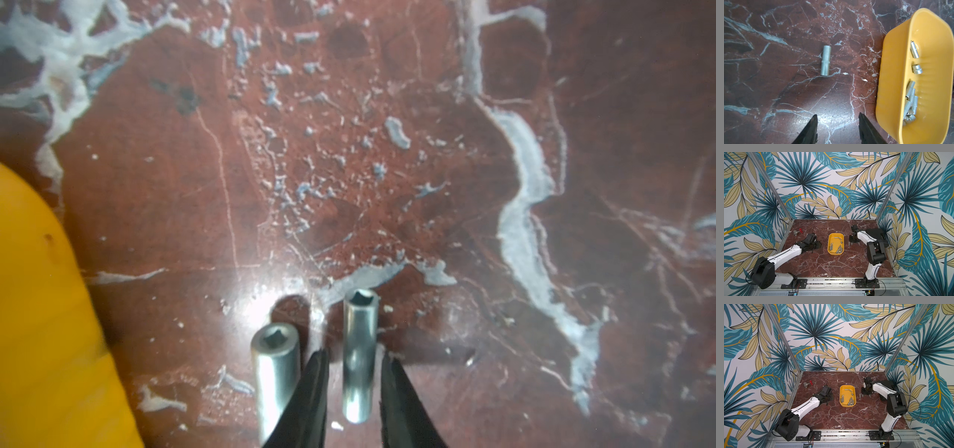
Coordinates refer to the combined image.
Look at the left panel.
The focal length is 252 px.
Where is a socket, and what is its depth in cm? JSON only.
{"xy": [360, 357], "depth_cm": 8.8}
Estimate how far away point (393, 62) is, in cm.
7.3
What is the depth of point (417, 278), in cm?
9.0
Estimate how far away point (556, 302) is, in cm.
8.8
